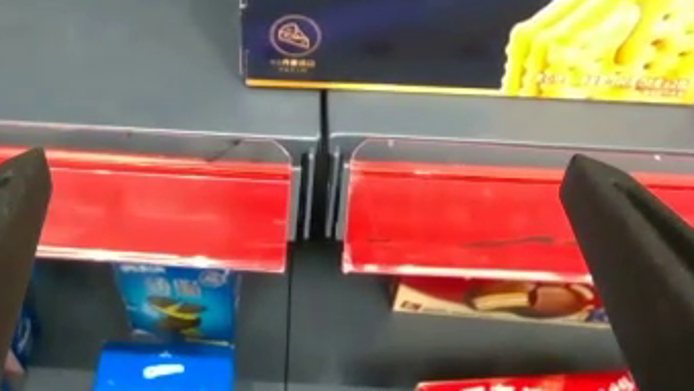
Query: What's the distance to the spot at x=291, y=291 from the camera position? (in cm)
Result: 66.5 cm
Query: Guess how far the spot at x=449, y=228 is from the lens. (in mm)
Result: 234 mm
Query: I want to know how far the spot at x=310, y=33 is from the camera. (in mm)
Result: 225 mm
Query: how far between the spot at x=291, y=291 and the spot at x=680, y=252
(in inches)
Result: 22.7 in
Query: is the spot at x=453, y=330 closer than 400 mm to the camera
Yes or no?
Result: No
